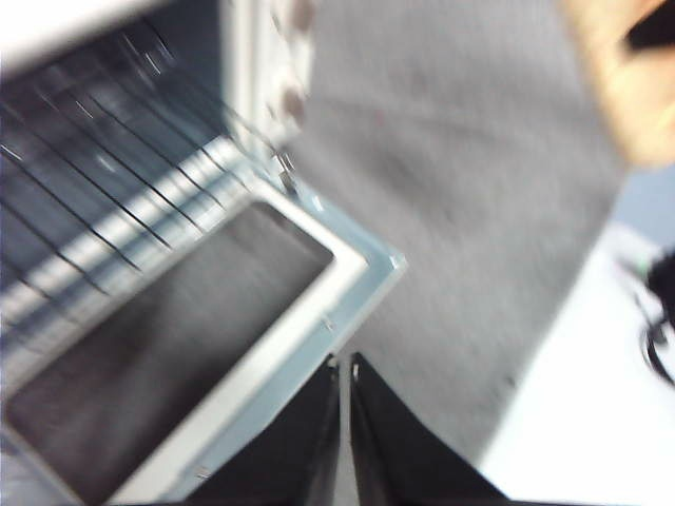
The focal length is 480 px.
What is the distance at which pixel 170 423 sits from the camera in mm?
319

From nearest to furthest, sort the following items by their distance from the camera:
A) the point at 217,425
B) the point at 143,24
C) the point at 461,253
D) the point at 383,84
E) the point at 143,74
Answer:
1. the point at 217,425
2. the point at 143,24
3. the point at 143,74
4. the point at 461,253
5. the point at 383,84

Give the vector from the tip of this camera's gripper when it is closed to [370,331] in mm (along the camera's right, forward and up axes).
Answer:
(19, 263, -33)

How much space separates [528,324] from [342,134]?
0.258m

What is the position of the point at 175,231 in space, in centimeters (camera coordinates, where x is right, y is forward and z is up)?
(-13.1, 37.1, 1.7)

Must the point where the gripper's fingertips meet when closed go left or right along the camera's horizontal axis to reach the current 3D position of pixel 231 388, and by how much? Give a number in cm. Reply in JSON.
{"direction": "left", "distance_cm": 7.3}

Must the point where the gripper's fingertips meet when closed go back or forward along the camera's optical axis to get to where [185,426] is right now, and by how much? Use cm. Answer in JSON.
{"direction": "forward", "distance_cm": 16.2}

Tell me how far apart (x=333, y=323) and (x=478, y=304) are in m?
0.150

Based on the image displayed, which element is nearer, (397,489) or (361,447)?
(397,489)

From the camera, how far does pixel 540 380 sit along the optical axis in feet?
1.288

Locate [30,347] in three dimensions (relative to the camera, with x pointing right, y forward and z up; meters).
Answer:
(-0.214, 0.326, -0.064)

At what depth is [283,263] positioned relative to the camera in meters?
0.402

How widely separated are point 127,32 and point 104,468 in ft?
1.004

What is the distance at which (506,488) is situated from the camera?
0.343 meters

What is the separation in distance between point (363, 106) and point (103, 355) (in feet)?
1.156

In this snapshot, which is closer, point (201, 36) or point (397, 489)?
point (397, 489)

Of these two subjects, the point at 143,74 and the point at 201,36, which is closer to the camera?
the point at 201,36

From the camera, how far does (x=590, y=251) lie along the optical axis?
1.570ft

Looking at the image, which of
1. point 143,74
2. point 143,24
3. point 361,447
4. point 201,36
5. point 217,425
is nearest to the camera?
point 361,447

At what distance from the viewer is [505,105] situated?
0.575m

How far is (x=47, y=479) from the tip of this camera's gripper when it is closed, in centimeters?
22.6

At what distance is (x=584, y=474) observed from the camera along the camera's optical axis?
359 millimetres

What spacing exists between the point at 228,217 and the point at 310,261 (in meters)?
0.081

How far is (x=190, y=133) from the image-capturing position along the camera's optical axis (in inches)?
14.64

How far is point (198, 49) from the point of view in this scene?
0.348 metres

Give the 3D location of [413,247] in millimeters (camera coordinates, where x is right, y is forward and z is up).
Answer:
(63, 439, 6)

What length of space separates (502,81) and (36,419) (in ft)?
1.917
